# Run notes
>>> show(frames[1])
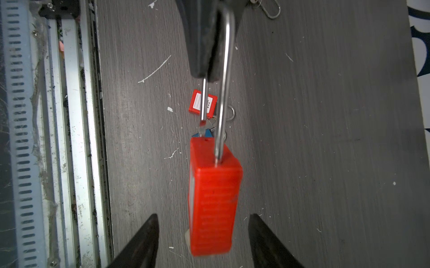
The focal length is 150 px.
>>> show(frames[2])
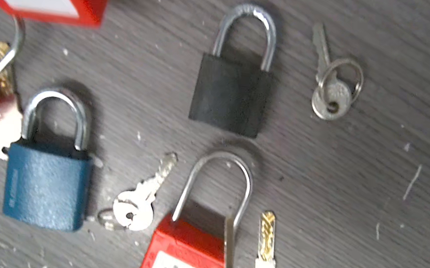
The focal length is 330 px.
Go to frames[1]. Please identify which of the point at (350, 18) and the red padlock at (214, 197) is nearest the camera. red padlock at (214, 197)
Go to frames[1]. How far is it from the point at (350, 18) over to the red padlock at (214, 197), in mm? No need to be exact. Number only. 516
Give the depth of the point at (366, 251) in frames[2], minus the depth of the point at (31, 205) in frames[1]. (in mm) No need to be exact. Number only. -88
